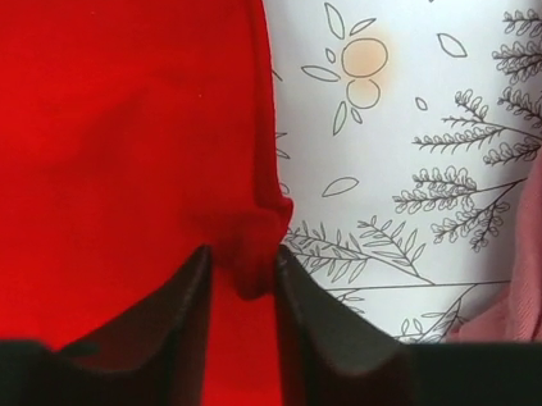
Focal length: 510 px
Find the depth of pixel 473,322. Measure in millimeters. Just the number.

168

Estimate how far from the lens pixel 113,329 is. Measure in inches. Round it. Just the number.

3

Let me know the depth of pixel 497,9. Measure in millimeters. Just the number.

138

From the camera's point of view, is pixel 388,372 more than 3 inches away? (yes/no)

no

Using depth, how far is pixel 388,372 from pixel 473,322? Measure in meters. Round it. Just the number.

0.14

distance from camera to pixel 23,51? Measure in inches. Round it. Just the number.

5

